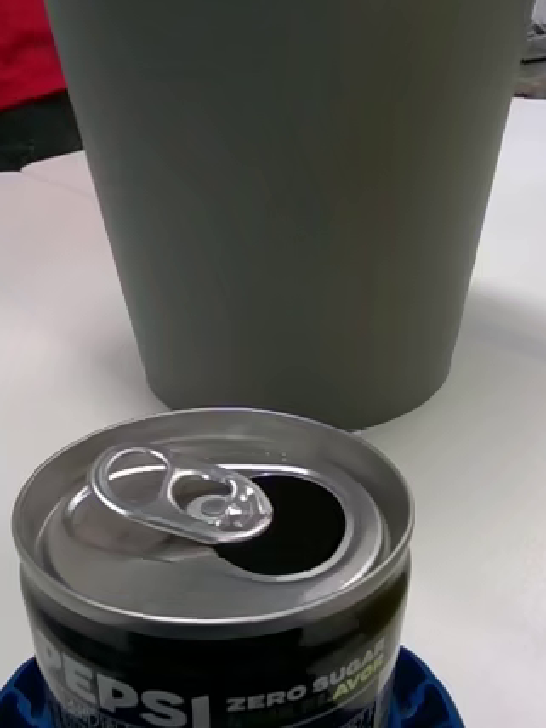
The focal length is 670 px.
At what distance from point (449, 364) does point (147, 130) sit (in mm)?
179

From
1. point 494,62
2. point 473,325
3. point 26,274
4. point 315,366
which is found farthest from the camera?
point 26,274

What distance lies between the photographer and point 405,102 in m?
0.226

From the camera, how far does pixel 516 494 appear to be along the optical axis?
249mm

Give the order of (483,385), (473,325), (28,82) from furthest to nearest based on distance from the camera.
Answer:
(28,82), (473,325), (483,385)

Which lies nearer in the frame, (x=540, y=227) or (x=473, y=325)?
(x=473, y=325)

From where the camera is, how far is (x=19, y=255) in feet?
1.717

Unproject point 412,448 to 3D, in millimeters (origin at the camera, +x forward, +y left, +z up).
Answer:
(278, -57, -35)

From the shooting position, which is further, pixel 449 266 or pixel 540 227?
pixel 540 227

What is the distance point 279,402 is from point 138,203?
97 millimetres

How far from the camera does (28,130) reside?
1.019 m

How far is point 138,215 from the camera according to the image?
26.2cm

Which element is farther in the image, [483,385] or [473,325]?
[473,325]

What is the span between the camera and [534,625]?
195 millimetres

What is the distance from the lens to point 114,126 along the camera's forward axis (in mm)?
246

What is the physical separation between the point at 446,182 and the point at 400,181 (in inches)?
0.83

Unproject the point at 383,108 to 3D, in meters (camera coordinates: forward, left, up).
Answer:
(0.224, -0.035, 0.081)

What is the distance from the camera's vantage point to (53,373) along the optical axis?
0.353 m

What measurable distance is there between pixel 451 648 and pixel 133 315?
199 mm

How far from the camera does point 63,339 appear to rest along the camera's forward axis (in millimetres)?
389

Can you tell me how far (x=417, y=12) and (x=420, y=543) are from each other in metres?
0.166

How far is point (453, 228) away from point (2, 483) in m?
0.207

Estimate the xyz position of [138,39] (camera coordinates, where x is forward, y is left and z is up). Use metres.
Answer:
(0.220, 0.043, 0.103)
